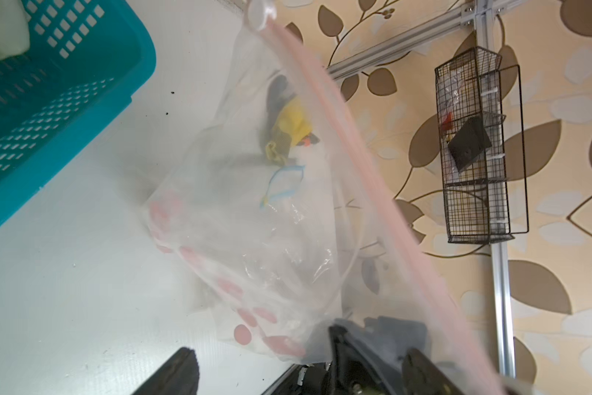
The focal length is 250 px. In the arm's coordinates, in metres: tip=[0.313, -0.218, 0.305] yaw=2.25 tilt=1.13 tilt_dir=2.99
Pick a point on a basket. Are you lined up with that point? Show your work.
Basket: at (28, 106)
Spot straight below the gripper: (57, 306)
Error right in the picture ≈ -0.047 m
Error up in the picture ≈ 0.178 m
Picture right, in the arm's axes = (cos(yaw), sin(yaw)) = (cos(2.25), sin(2.25)) = (-0.628, 0.778)
Picture up, in the arm's axes = (-sin(yaw), cos(yaw)) = (-0.778, -0.628)
Move = error right × picture right + error up × picture up = -0.047 × (-0.628, 0.778) + 0.178 × (-0.778, -0.628) = (-0.109, -0.148) m
New position = tip + move = (0.313, -0.218) + (-0.109, -0.148) = (0.204, -0.366) m
Length of the move = √((-0.109)² + (-0.148)²) = 0.184 m
Lined up (within 0.02 m)? 0.184 ≥ 0.02, so no
